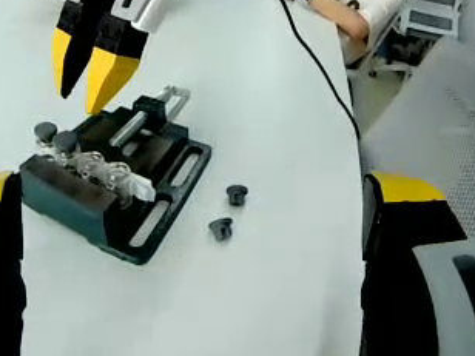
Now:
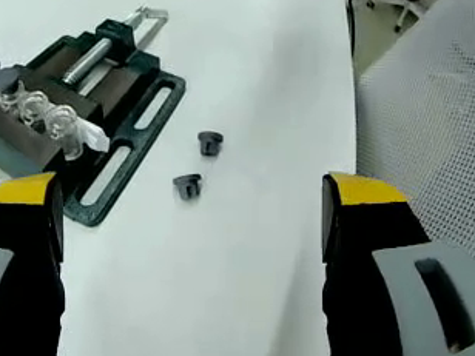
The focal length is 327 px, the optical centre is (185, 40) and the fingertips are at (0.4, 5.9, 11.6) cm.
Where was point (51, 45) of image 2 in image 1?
[90, 117]
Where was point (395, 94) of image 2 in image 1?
[395, 151]
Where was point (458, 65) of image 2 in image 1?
[455, 115]
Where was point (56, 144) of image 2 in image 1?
[112, 193]
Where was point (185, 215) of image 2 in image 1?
[221, 252]
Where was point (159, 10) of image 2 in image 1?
[183, 88]
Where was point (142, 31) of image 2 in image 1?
[170, 106]
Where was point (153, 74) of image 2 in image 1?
[183, 142]
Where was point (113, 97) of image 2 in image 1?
[153, 160]
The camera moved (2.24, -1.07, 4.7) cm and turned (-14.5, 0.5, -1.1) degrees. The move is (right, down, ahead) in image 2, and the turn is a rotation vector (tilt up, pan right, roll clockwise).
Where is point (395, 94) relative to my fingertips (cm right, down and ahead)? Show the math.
Match in image 1: (395, 151)
Lens distortion: too large to triangulate
Estimated depth ≈ 25.6 cm
Right of the camera ≈ 19.6 cm
Down from the camera ≈ 5.1 cm
Offset = (right, down, depth) - fingertips = (19.6, 5.1, 25.6) - (0.4, 5.9, 11.6) = (19.2, -0.8, 14.0) cm
Is that point where the fingertips would close? no
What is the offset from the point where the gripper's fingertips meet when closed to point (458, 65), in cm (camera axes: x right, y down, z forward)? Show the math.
Match in image 1: (455, 115)
Lens distortion: too large to triangulate
Estimated depth ≈ 19.6 cm
Right of the camera ≈ 22.3 cm
Down from the camera ≈ 2.1 cm
Offset = (right, down, depth) - fingertips = (22.3, 2.1, 19.6) - (0.4, 5.9, 11.6) = (21.9, -3.8, 8.0) cm
Is that point where the fingertips would close? no
